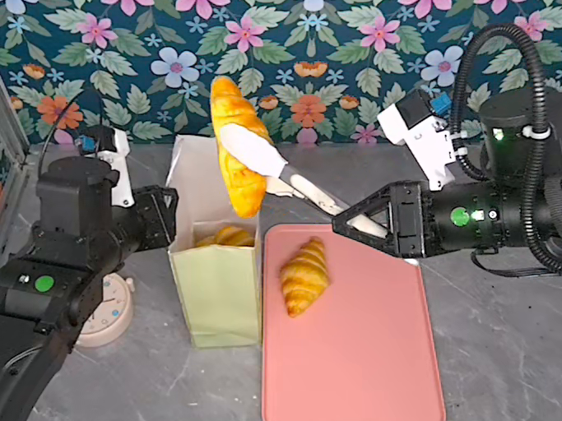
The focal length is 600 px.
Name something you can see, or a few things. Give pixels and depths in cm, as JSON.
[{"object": "striped yellow bread roll", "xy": [229, 235], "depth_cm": 94.9}, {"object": "yellow croissant", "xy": [304, 274], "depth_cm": 98.5}, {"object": "pink round alarm clock", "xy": [107, 325], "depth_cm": 95.1}]
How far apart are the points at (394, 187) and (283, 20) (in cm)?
61.8
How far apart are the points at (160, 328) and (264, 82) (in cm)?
49.7
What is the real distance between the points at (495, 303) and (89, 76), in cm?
83.7
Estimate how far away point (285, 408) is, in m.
0.892
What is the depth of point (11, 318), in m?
0.495
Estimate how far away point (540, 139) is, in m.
0.415
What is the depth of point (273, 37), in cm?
106.9
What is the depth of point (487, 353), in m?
0.955
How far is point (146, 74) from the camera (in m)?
1.130
